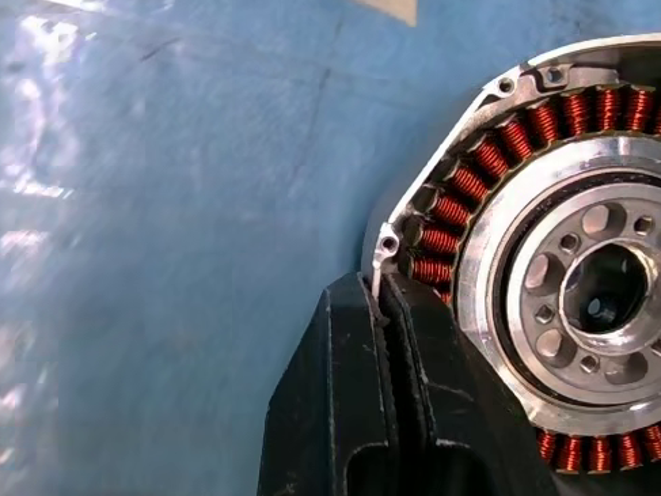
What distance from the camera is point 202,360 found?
0.107 meters

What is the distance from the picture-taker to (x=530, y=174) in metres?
0.108

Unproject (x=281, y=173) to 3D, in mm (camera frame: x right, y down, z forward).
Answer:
(-11, -16, 117)

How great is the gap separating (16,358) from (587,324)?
0.114 m

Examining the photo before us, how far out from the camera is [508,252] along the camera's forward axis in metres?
0.108

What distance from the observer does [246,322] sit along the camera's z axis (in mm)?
111

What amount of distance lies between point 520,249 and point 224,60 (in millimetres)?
73

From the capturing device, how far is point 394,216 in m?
0.099

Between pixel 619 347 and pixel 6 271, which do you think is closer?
pixel 6 271

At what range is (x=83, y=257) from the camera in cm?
9.9

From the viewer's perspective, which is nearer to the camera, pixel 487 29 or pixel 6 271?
pixel 6 271

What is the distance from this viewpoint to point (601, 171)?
108mm

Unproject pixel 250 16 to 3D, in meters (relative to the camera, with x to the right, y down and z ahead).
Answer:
(-0.018, -0.051, 0.116)

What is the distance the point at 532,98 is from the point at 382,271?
0.150ft

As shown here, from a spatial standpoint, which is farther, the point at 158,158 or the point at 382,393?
the point at 158,158

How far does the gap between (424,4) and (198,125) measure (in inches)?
2.68

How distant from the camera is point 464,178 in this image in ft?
0.352

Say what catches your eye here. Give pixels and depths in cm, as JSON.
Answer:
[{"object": "holed hub", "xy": [601, 288], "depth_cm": 11.8}]
